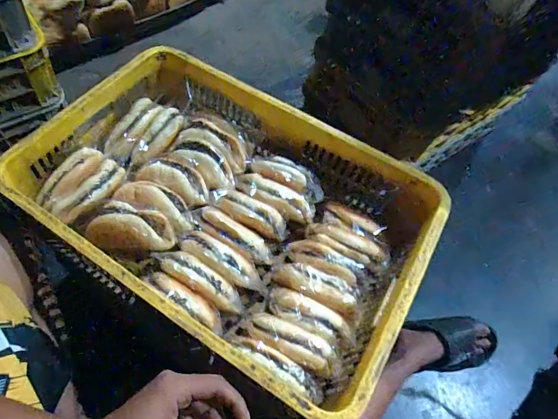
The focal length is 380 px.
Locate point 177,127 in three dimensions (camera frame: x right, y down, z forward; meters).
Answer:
(-0.198, -0.158, 0.705)

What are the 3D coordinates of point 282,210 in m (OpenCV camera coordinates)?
(0.002, 0.001, 0.643)

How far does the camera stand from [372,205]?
0.750 metres

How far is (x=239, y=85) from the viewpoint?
685 millimetres

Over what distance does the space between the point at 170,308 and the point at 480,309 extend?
1071 millimetres

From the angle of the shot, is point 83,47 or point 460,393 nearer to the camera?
point 460,393

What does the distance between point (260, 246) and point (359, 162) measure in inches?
9.54

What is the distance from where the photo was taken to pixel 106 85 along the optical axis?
2.065 ft

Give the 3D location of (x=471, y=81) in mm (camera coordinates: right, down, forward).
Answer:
(480, -325, 1039)

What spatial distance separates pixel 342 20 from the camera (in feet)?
3.454

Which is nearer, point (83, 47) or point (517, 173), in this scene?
point (83, 47)

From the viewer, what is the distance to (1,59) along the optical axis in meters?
0.622

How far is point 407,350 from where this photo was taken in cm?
81.5

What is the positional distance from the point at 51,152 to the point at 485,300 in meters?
1.245

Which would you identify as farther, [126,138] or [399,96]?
[399,96]

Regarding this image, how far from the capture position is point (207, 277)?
56.3cm

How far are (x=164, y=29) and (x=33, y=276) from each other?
115.6cm

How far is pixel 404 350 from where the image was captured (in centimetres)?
81.5

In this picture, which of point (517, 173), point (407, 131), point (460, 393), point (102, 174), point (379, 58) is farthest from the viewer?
point (517, 173)

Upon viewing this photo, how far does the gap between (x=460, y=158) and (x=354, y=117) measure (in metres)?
0.373

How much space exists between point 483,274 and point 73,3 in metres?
1.528

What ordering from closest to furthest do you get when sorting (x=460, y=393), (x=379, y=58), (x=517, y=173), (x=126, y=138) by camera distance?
(x=126, y=138), (x=460, y=393), (x=379, y=58), (x=517, y=173)

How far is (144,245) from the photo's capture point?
1.984 feet
